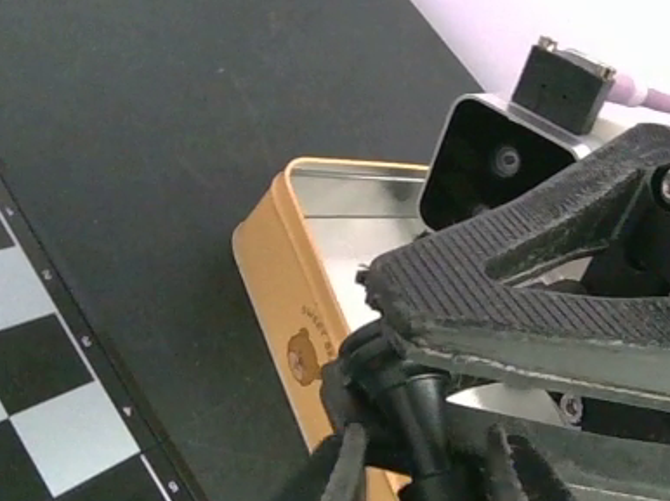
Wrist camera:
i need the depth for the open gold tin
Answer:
313 mm
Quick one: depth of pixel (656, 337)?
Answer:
84 mm
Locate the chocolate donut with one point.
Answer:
No chocolate donut in view, so I can't say.
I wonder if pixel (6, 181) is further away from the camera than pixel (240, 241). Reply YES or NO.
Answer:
NO
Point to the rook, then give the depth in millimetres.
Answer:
I don't see any rook in this image.
